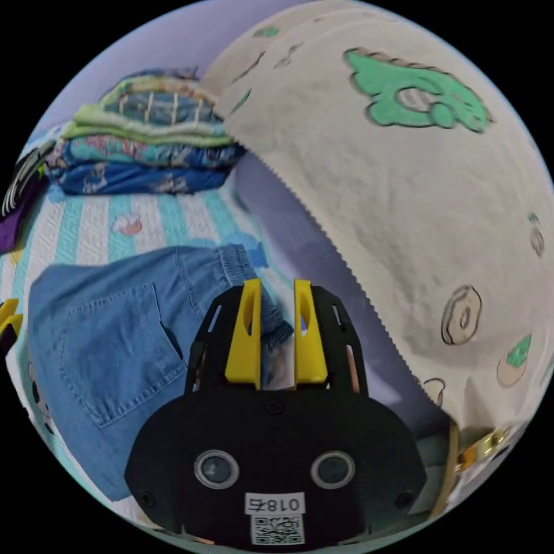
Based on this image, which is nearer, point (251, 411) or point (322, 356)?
point (251, 411)

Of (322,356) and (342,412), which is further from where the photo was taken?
(322,356)

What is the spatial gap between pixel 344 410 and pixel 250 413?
0.031 meters

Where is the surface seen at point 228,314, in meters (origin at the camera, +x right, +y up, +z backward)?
(-0.026, -0.018, -0.086)

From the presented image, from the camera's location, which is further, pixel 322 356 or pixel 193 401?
pixel 322 356

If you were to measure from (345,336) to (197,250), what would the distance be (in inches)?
9.24

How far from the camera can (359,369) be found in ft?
0.198

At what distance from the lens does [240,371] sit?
0.197 feet

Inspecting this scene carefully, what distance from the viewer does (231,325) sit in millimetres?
80

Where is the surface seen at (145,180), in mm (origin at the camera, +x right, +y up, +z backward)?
(-298, 230, -256)

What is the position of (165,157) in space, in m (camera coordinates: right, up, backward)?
(-0.247, 0.278, -0.248)

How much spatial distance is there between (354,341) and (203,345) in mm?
73

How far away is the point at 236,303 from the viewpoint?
0.093 metres

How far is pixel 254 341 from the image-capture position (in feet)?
0.239

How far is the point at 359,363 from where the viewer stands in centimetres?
6.3

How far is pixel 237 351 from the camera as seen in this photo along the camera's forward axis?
0.068 meters

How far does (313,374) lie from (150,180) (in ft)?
1.483

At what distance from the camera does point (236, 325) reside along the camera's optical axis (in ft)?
0.262

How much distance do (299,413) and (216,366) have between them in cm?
3.9

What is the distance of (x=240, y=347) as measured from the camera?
7.0cm
